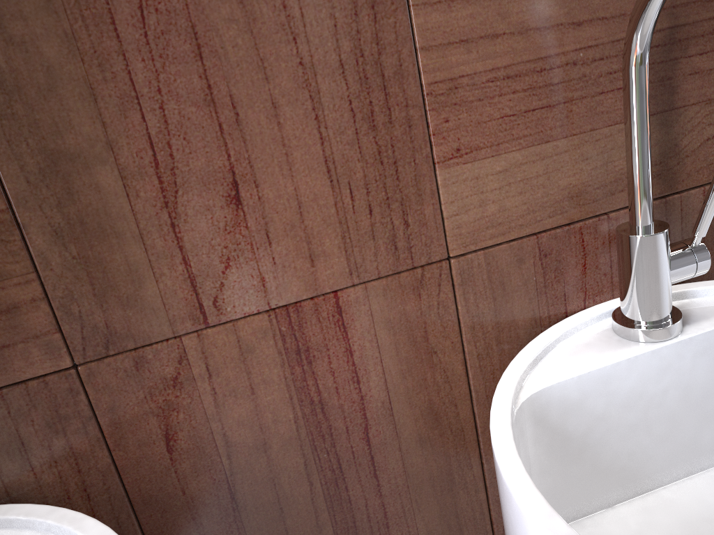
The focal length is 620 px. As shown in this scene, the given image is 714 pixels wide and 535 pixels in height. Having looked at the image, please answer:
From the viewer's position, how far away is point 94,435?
50 cm

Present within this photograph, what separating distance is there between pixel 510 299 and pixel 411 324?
0.32ft

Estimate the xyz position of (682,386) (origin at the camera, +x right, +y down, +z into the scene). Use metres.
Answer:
(0.28, 0.10, 0.54)

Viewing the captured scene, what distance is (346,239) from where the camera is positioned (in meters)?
0.51

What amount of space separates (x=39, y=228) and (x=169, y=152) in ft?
0.35

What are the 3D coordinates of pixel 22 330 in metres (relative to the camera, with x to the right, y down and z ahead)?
(-0.25, 0.05, 0.46)

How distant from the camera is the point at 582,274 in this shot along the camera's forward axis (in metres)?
0.57

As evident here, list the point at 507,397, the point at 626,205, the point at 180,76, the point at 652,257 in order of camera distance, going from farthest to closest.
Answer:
the point at 626,205 > the point at 652,257 > the point at 507,397 > the point at 180,76

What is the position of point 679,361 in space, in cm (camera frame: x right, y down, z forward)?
(28, 8, 53)

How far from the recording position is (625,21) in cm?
52

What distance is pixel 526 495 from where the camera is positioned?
376mm

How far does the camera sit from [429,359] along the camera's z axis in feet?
1.83

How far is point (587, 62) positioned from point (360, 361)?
1.04 ft

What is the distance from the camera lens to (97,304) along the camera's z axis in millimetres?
470

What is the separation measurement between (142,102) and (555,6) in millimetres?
330

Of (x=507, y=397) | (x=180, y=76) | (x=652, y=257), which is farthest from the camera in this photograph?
(x=652, y=257)

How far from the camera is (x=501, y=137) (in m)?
0.52

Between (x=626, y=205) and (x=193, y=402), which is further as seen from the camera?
(x=626, y=205)

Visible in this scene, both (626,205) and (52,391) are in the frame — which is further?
(626,205)

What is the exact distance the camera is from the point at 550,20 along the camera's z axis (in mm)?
498

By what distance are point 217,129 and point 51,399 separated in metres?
0.25

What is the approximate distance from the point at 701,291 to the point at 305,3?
0.44 meters

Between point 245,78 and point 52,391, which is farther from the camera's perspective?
point 52,391
